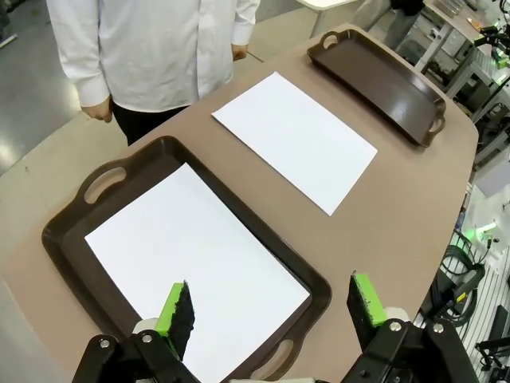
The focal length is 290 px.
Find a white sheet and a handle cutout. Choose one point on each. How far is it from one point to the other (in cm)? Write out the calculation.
White sheet: at (285, 127), depth ≈ 57.0 cm
Handle cutout: at (114, 175), depth ≈ 44.3 cm
Gap in the image plane ≈ 31.5 cm
Depth gap = 57.0 - 44.3 = 12.7 cm
Total distance = √(gap in the image plane² + depth gap²) = √(31.5² + 12.7²) = 34.0 cm
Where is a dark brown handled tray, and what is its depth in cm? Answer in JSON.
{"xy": [353, 60], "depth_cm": 72.7}
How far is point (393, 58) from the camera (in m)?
0.751
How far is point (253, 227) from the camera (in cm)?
45.1
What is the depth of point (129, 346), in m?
0.088
